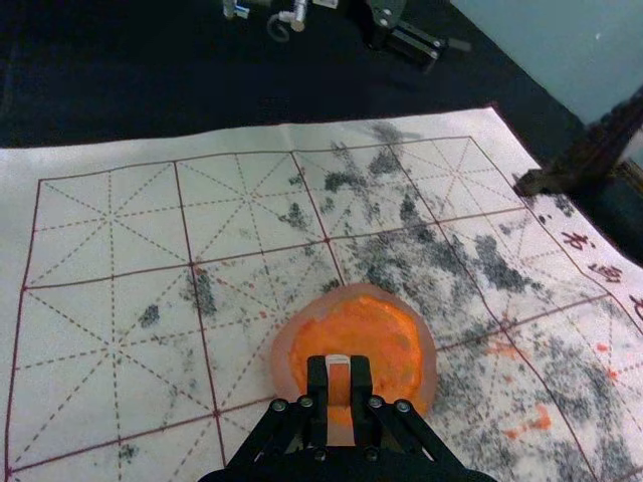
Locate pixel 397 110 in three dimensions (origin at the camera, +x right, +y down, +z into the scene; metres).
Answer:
(0.083, -0.138, 0.418)

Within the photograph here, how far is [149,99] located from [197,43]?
0.11m

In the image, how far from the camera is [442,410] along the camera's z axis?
23.5 centimetres

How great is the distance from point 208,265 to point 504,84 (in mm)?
430

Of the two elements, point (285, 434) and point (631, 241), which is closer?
point (285, 434)

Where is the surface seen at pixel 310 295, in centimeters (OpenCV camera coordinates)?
(-0.5, 3.7, 26.9)

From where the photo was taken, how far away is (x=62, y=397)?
208 mm

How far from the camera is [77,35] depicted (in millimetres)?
407

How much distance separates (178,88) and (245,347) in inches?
10.61

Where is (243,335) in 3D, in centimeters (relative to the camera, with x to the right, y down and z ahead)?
(-4.6, 5.8, 24.4)

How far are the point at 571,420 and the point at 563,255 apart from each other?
0.459 ft

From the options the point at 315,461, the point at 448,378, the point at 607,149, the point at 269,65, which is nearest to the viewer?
the point at 315,461

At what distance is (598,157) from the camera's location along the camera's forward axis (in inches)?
13.13

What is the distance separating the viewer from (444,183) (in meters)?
0.36

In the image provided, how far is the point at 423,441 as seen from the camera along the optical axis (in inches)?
4.58

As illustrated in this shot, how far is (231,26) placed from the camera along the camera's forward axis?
46.3 cm

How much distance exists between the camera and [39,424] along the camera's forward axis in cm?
20.0

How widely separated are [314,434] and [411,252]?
196 mm

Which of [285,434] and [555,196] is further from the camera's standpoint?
[555,196]

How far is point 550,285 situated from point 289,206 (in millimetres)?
211

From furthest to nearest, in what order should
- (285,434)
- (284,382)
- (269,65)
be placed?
(269,65), (284,382), (285,434)

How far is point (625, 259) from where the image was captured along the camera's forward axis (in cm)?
33.1
